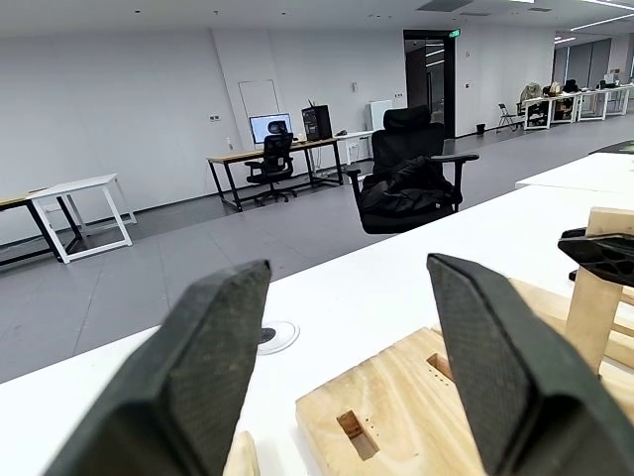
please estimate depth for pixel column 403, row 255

54.8cm

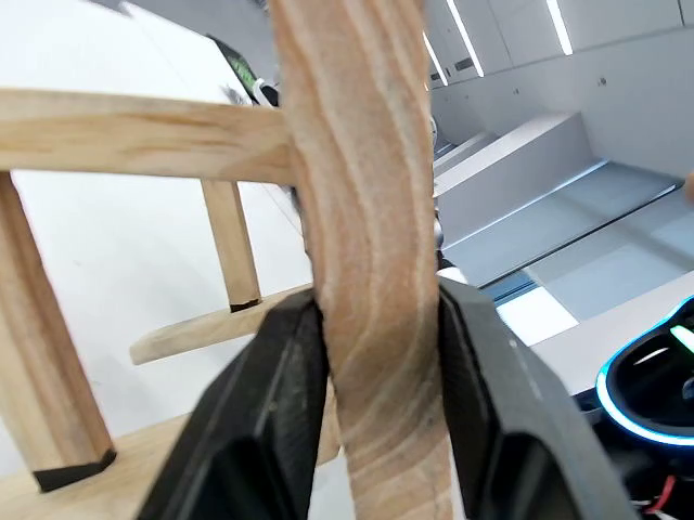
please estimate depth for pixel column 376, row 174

7.3cm

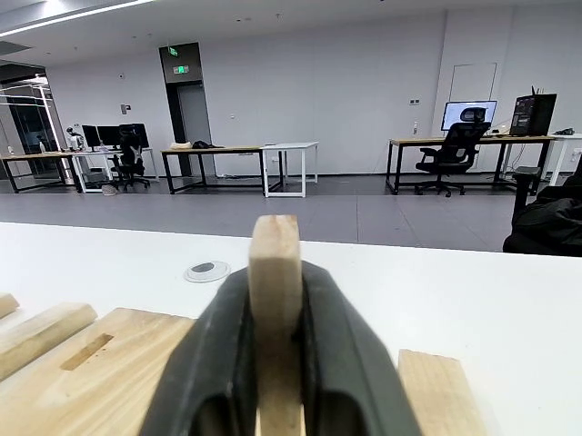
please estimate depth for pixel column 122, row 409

13.3cm

